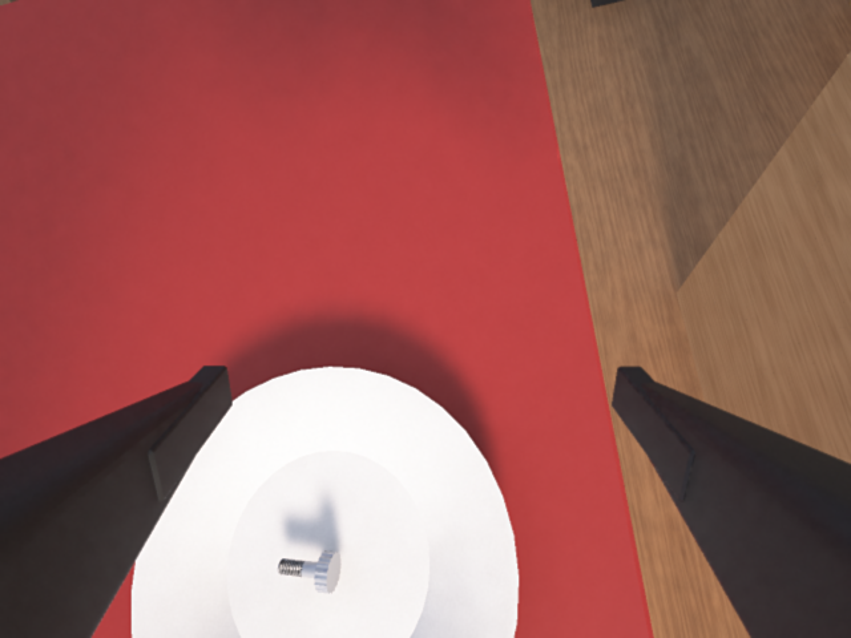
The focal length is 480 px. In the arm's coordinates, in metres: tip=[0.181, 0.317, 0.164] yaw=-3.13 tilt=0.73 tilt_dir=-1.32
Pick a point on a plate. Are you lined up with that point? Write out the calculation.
Plate: pixel (345, 497)
Going straight down, the gripper lands at: (469, 431)
Offset right in the image ≈ -0.052 m
Offset up in the image ≈ -0.026 m
Image right, in the arm's axes = (cos(yaw), sin(yaw)) = (cos(-3.13), sin(-3.13)) = (-1.000, -0.012)
Image up, in the arm's axes = (-sin(yaw), cos(yaw)) = (0.012, -1.000)
Move = offset right × image right + offset up × image up = -0.052 × (-1.000, -0.012) + (-0.026) × (0.012, -1.000) = (0.052, 0.027) m
New position = tip + move = (0.181, 0.317) + (0.052, 0.027) = (0.233, 0.344) m
Length of the move = √(0.052² + 0.027²) = 0.059 m
Lined up (within 0.02 m)? 0.059 ≥ 0.02, so no
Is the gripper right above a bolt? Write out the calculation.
Bolt: pixel (319, 570)
Going straight down, the gripper lands at: (469, 431)
Offset right in the image ≈ -0.055 m
Offset up in the image ≈ -0.051 m
Image right, in the arm's axes = (cos(yaw), sin(yaw)) = (cos(-3.13), sin(-3.13)) = (-1.000, -0.012)
Image up, in the arm's axes = (-sin(yaw), cos(yaw)) = (0.012, -1.000)
Move = offset right × image right + offset up × image up = -0.055 × (-1.000, -0.012) + (-0.051) × (0.012, -1.000) = (0.054, 0.052) m
New position = tip + move = (0.181, 0.317) + (0.054, 0.052) = (0.235, 0.369) m
Length of the move = √(0.054² + 0.052²) = 0.075 m
Lined up (within 0.02 m)? 0.075 ≥ 0.02, so no
